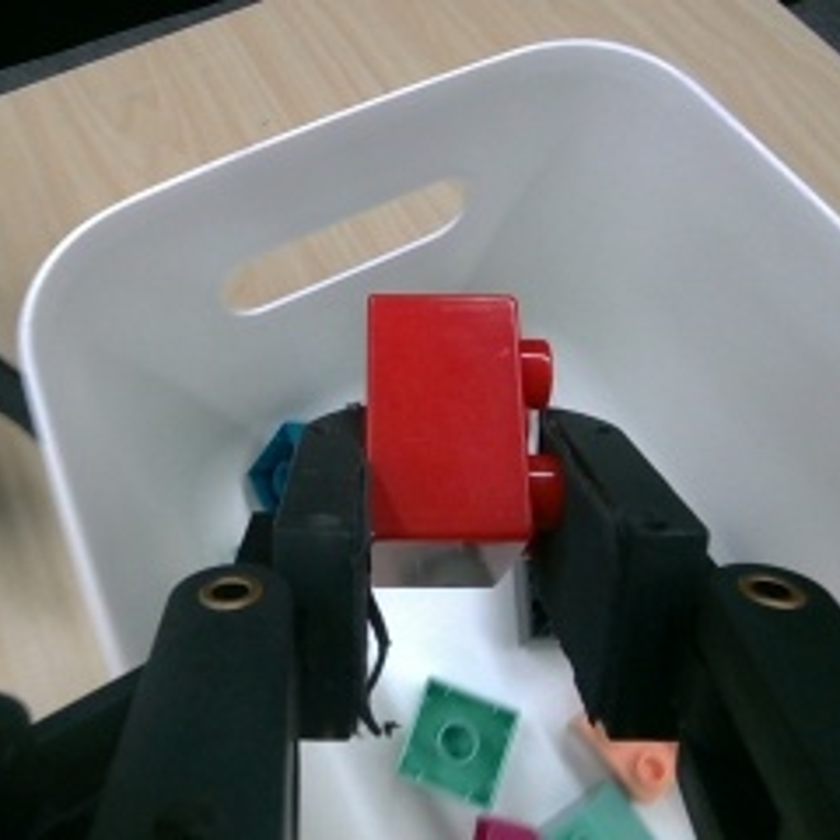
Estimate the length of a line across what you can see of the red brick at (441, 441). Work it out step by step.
True size ≈ 2.0 cm
Edge pixels: (365, 441), (533, 441)
Size in pixels = 533 − 365 = 168 px
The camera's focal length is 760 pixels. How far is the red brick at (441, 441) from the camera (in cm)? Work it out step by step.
Distance from the camera = focal length × true size / size in pixels = 760 × 2.0 / 168 = 9.0 cm
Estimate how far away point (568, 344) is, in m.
0.30
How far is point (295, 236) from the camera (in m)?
0.22
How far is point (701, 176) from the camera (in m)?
0.20
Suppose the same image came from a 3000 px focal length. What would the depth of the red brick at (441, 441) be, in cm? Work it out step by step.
Distance from the camera = focal length × true size / size in pixels = 3000 × 2.0 / 168 = 35.7 cm
